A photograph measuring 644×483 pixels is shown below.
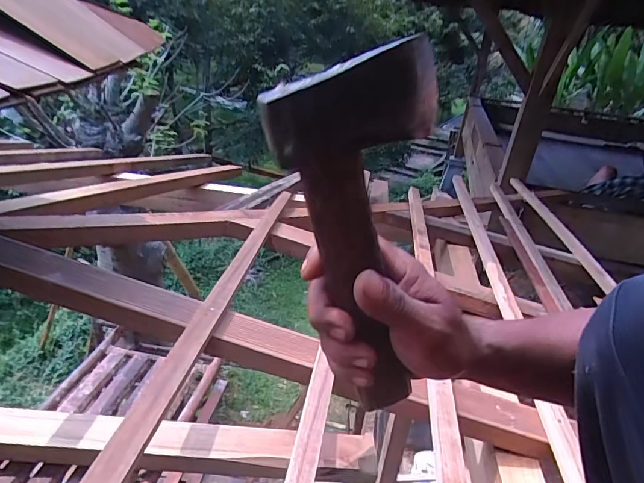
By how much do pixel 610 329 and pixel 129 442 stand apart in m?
0.471

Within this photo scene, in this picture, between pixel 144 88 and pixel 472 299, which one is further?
pixel 144 88

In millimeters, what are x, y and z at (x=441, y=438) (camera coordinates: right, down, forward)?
(165, 273, 575)

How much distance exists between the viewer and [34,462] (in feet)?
3.867

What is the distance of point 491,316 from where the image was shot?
1.005 metres

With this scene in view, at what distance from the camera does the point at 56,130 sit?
7.975ft

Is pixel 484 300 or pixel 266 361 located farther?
pixel 484 300

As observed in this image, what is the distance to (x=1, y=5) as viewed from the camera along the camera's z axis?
572 millimetres

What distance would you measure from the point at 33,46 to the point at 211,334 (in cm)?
48.2

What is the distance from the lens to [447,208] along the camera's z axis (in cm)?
152.4

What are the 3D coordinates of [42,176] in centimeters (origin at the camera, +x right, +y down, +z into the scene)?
(-100.5, -23.5, 149.2)

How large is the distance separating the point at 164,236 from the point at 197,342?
1.325 ft

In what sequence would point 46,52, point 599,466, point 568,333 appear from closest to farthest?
point 599,466 → point 568,333 → point 46,52

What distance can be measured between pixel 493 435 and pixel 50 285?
750 millimetres

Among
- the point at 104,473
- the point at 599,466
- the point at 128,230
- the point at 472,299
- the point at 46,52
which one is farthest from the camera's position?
the point at 472,299

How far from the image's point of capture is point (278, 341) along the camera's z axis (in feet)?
2.225

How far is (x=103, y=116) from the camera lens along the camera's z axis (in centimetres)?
254.8

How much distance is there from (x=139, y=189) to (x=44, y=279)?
0.710 m

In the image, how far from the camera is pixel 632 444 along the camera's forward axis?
9.68 inches

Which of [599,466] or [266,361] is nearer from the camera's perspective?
[599,466]

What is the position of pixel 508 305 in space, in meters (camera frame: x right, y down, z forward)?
(0.435, 0.148, 0.967)

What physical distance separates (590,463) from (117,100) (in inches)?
113.53

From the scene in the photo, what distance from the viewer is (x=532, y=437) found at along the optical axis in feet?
2.204
